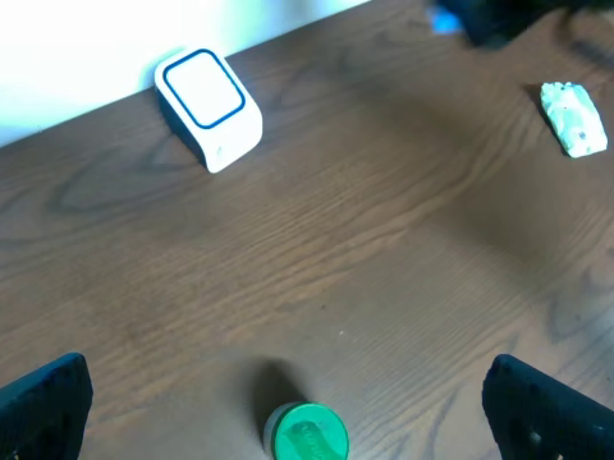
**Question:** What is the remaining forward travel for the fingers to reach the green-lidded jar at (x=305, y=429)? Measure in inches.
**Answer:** The green-lidded jar at (x=305, y=429) lies ahead of the gripper tips, along the gripper axis, by 6.9in.

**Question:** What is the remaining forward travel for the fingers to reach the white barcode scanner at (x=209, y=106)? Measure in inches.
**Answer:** The white barcode scanner at (x=209, y=106) lies ahead of the gripper tips, along the gripper axis, by 16.6in.

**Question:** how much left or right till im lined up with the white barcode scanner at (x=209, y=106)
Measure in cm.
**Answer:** The left/right gap between the gripper fingers and the white barcode scanner at (x=209, y=106) measures 8.7cm to the left.

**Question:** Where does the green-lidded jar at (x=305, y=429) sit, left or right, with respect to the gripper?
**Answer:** For alignment with the green-lidded jar at (x=305, y=429), the direction of travel is right.

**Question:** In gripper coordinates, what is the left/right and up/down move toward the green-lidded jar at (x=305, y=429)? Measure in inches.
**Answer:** In the gripper's own frame, pointing the fingers straight at the green-lidded jar at (x=305, y=429) calls for a shift of 0.7in to the right and 9.4in down.

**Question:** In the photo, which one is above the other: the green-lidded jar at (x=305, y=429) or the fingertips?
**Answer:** In the photo, the fingertips are above the green-lidded jar at (x=305, y=429).

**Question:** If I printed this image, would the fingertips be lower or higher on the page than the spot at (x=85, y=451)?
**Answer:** In the image, the fingertips appear higher than the spot at (x=85, y=451).

